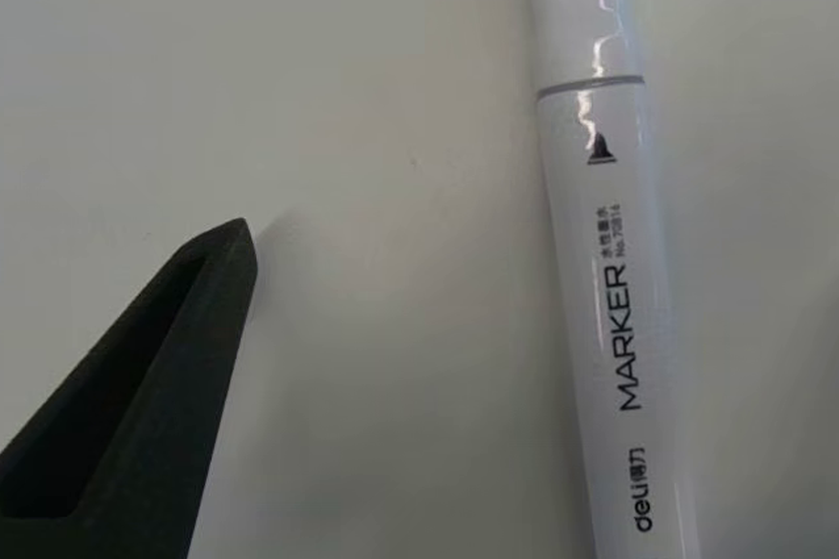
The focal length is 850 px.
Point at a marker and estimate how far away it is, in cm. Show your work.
Location: (588, 75)
Opposite edges: (562, 287), (665, 274)
Apparent size = √((665 − 562)² + (287 − 274)²) = 104 px
Actual size ≈ 1.5 cm
Distance from the camera = focal length × actual size ÷ apparent size = 850 × 1.5 ÷ 104 = 12.3 cm
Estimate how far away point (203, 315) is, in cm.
10.0
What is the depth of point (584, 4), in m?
0.12
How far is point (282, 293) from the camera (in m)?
0.14
